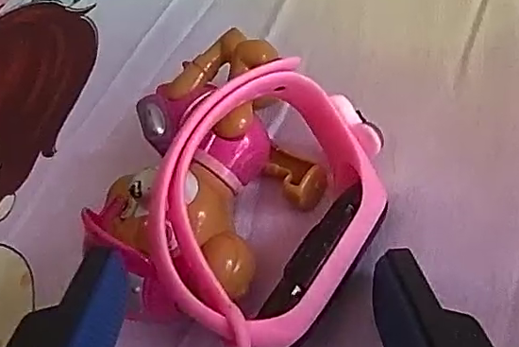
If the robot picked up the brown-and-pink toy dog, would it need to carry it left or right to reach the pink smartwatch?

Right

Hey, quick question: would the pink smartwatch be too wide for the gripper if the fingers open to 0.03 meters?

Yes

